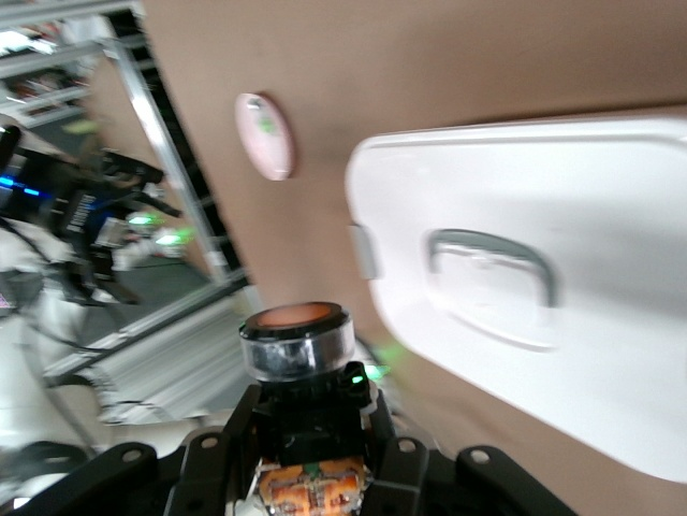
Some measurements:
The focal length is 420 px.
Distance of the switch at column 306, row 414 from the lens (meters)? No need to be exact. 0.12 m.
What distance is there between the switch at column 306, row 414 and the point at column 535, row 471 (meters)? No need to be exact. 0.69 m.
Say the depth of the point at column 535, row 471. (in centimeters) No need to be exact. 67 cm.
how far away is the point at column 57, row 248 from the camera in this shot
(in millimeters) 392 mm.
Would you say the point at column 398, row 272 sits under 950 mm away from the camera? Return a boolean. True
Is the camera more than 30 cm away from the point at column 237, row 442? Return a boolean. False
